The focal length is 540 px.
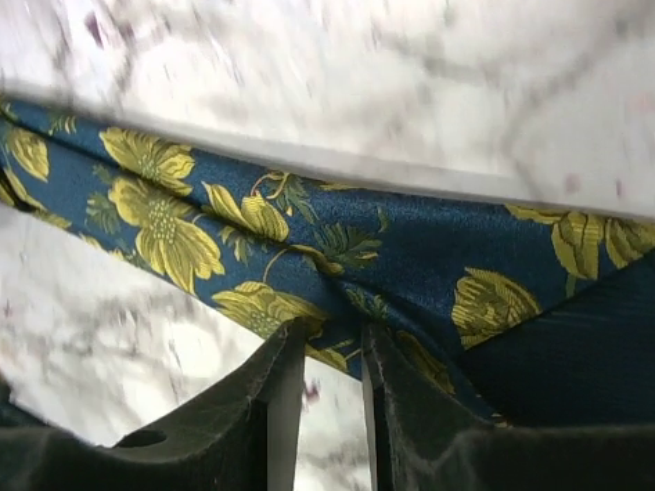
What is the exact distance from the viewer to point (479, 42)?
10.9cm

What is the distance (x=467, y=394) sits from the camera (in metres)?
0.129

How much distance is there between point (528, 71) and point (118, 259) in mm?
173

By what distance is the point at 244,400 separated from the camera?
0.302 ft

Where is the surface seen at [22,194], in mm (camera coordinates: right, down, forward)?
(-119, -20, 217)

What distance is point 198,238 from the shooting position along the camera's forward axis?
0.534ft

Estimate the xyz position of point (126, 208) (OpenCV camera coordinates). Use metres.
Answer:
(-0.065, -0.012, 0.180)

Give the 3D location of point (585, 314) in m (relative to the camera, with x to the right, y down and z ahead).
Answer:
(0.053, 0.014, 0.109)

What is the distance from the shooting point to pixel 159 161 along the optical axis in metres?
0.168

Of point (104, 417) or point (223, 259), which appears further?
point (104, 417)

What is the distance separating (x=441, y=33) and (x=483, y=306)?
6.0 centimetres

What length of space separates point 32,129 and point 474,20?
6.58 inches

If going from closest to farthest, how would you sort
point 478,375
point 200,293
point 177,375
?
point 478,375
point 200,293
point 177,375

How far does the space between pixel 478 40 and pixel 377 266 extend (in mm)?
56

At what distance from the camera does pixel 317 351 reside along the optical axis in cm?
15.4

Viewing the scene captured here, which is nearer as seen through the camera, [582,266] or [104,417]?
[582,266]

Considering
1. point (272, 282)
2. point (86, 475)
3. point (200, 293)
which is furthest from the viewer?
point (200, 293)

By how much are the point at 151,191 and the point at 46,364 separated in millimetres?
188

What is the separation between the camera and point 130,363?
9.66 inches

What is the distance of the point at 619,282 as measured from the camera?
103 millimetres

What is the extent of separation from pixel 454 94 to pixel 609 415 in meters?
0.077

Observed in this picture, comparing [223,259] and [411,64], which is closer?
[411,64]

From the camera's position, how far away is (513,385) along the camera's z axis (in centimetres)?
12.4
